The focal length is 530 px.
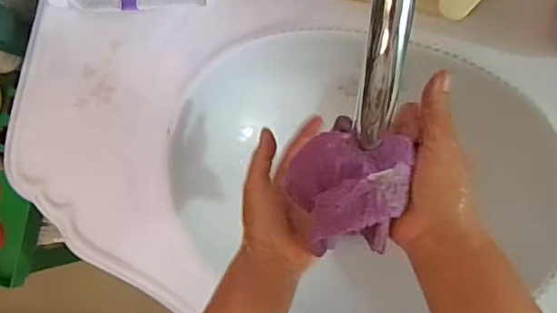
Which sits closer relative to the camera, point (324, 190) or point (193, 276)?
point (324, 190)

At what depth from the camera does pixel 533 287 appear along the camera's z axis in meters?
0.535

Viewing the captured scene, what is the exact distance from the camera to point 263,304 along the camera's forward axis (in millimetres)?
402

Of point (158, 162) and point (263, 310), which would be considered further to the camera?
point (158, 162)

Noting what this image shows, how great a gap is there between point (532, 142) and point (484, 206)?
0.252 ft

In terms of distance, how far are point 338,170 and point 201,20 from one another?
0.939 feet

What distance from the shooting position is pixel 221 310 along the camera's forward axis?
402 mm

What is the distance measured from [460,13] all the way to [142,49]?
321mm

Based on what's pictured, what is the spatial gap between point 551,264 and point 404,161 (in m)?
0.267

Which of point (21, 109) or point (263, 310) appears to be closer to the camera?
point (263, 310)

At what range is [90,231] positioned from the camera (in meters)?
0.566

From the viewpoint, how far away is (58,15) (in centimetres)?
56.5

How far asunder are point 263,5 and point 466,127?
0.245 metres

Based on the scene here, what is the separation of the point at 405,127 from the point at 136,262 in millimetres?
330

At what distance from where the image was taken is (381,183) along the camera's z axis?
36.2 cm

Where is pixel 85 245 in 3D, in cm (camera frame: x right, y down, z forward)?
(-21.3, 9.8, 56.4)

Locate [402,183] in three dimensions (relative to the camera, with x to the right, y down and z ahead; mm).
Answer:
(84, 19, 369)

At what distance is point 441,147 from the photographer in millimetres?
370

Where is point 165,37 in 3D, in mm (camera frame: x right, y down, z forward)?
(-124, -128, 576)

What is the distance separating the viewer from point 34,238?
26.00 inches

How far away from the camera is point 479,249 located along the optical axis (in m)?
0.360
